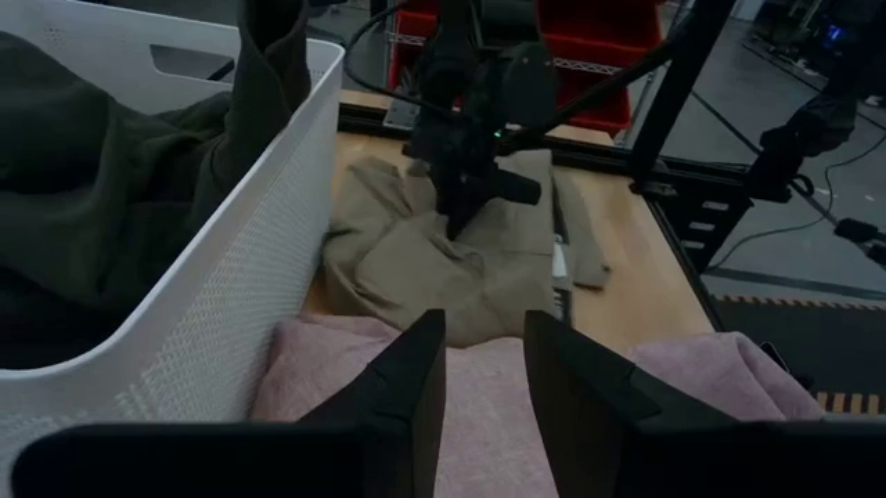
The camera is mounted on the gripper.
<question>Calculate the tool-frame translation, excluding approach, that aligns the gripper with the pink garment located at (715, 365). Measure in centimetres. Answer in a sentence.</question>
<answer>The gripper should go 16.4 cm right and 11.2 cm down.</answer>
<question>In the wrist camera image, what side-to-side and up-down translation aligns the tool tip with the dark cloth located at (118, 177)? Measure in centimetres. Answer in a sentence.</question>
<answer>Slide 21.5 cm left and 0.6 cm up.</answer>
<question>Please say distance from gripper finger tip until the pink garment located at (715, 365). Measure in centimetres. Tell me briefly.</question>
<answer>Around 24.9 cm, I'd say.</answer>
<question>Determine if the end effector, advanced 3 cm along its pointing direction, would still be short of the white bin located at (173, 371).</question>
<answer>yes</answer>
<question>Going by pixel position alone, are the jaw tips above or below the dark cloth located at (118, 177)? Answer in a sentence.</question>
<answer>The jaw tips appear below the dark cloth located at (118, 177) in the camera image.</answer>
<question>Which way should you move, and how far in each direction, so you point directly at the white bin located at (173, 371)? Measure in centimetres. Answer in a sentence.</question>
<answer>Adjust 12.6 cm left and 5.5 cm down.</answer>
